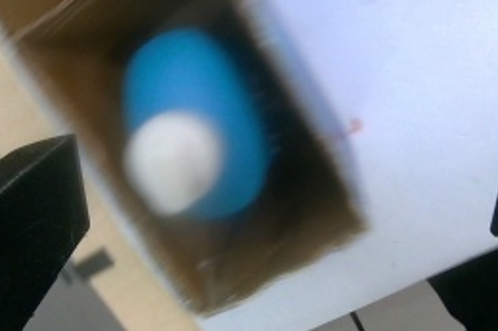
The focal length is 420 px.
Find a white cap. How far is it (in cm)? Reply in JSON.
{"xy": [171, 157], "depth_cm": 14.4}
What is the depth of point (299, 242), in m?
0.203
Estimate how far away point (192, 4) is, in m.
0.310
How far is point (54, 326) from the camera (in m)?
1.288
